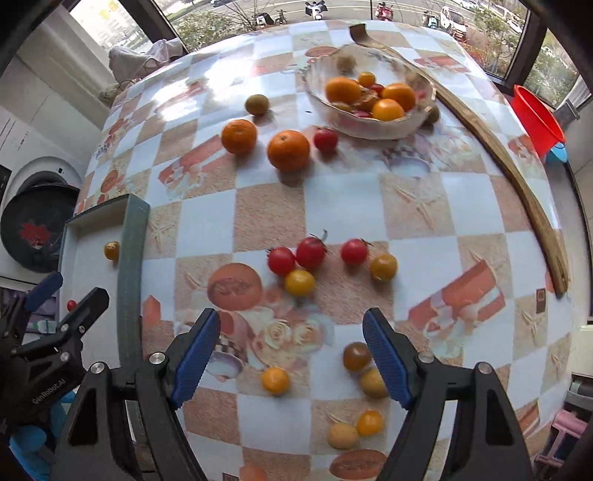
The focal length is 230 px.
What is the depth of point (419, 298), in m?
0.157
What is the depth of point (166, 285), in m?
0.206
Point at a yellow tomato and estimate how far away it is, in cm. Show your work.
Location: (299, 283)
Edges: (284, 283), (314, 283)
Size in the image = 314 - 284 = 30 px
Actual size ≈ 2.2 cm
Depth = focal length × actual size / size in the image = 230 × 2.2 / 30 = 16.9 cm
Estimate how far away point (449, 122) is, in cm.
17.9
